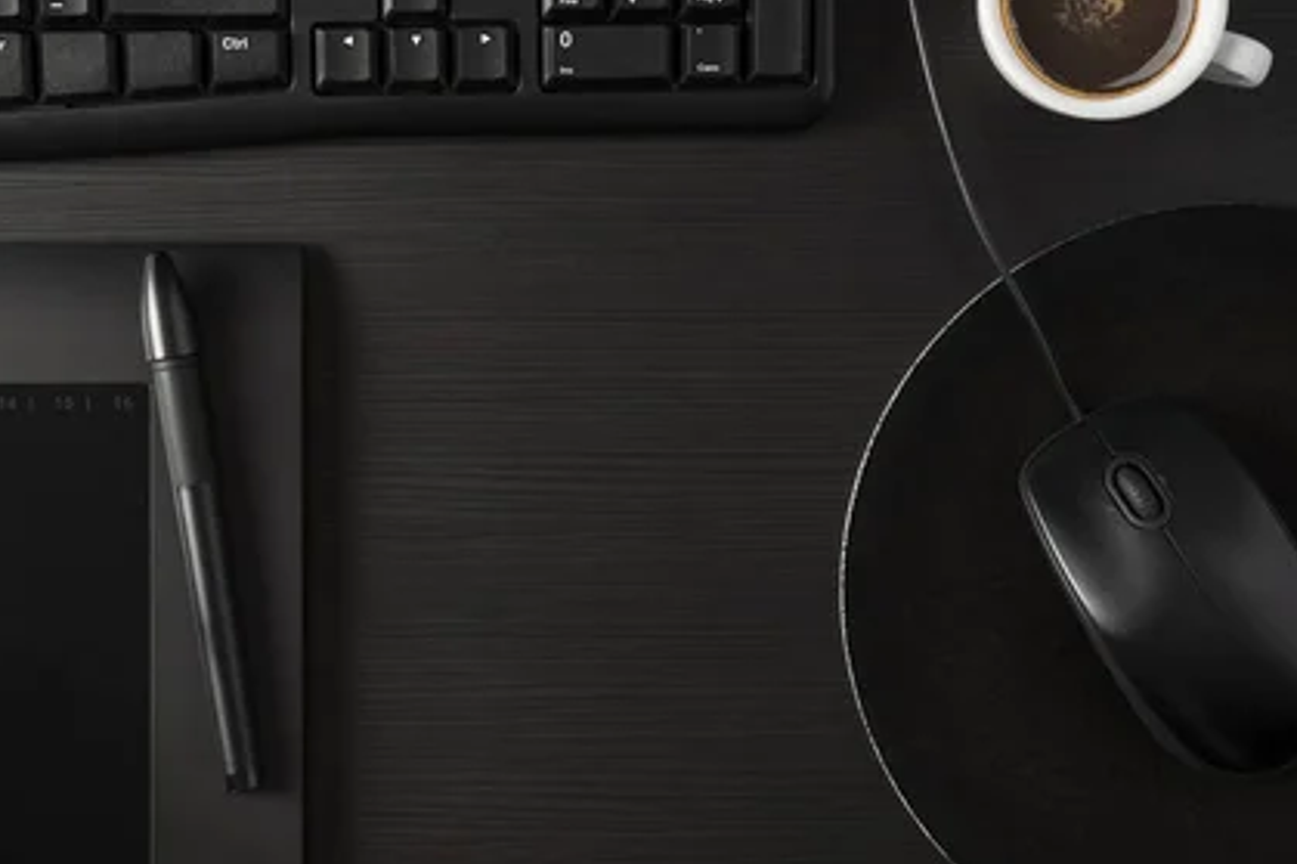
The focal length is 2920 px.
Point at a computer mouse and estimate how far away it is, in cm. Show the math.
Pixel: (1187, 586)
Opposite edges: (1081, 419), (1295, 760)
Apparent size = sqrt((1295 - 1081)^2 + (760 - 419)^2) = 403 px
True size ≈ 10.5 cm
Depth = focal length * true size / apparent size = 2920 * 10.5 / 403 = 76.1 cm
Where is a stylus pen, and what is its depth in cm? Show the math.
Pixel: (196, 503)
Opposite edges: (159, 255), (246, 788)
Apparent size = sqrt((246 - 159)^2 + (788 - 255)^2) = 540 px
True size ≈ 15.1 cm
Depth = focal length * true size / apparent size = 2920 * 15.1 / 540 = 81.7 cm
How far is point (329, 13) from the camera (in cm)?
79.7
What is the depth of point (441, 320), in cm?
83.5
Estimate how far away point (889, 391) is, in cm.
83.5
